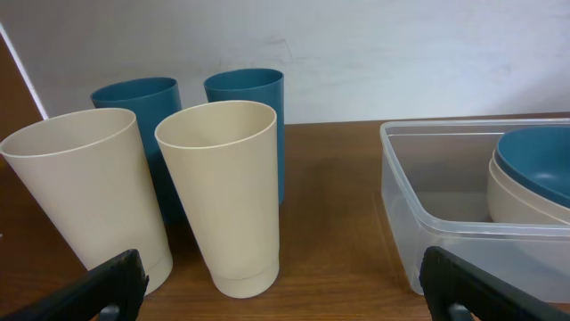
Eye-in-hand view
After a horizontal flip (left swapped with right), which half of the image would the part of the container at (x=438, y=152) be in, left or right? left
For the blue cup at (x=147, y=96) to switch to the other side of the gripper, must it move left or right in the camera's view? right
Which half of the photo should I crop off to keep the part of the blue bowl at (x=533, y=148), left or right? left
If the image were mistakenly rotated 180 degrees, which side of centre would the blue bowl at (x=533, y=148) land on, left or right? left
